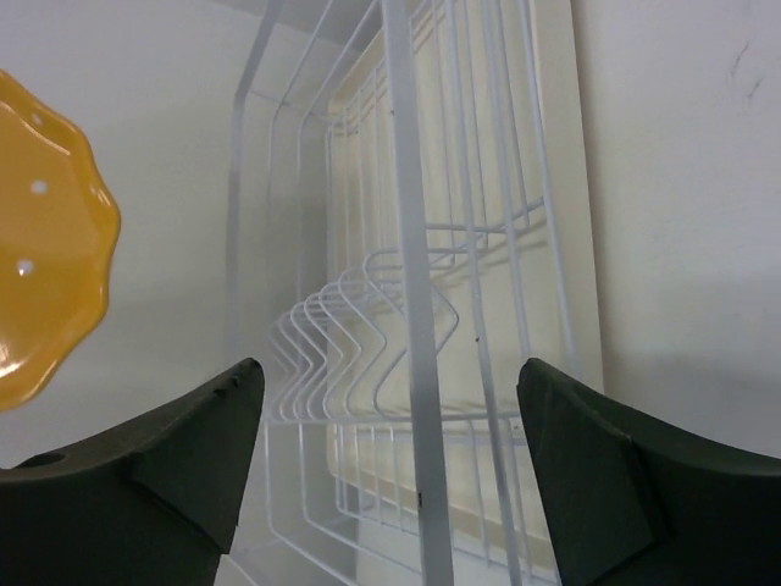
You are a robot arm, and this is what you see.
<question>How far does the orange-yellow dotted plate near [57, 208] lie from the point of view of this shot? Give it in millimeters.</question>
<answer>244 mm.</answer>
<question>side-to-side offset of the orange-yellow dotted plate from fingertips
Give it in millimeters.</question>
<answer>Left by 171 mm.</answer>
